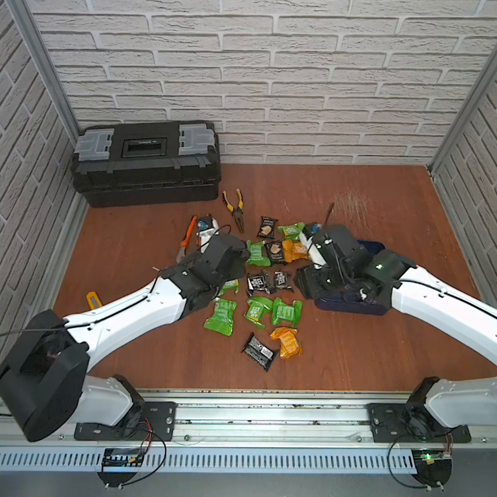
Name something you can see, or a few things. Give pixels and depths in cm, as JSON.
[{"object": "orange cookie packet", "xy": [288, 338], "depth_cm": 85.5}, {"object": "black silver cookie packet", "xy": [254, 284], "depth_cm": 93.6}, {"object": "black plastic toolbox", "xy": [136, 163], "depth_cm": 99.4}, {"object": "yellow handled pliers", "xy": [241, 202], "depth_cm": 111.6}]
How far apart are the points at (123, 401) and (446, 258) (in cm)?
88.5
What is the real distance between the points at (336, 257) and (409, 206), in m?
0.619
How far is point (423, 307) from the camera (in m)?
0.516
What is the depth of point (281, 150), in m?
1.228
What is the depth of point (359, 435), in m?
0.743
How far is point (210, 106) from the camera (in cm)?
110.1
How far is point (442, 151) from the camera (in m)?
1.188
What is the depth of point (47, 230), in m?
1.024
